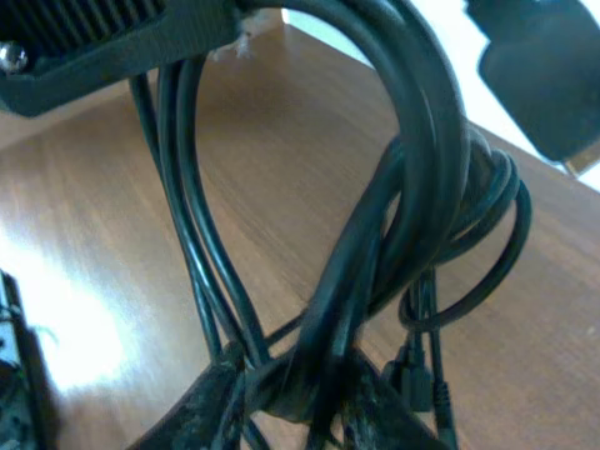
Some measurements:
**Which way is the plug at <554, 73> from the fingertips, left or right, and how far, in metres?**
Right 0.040 metres

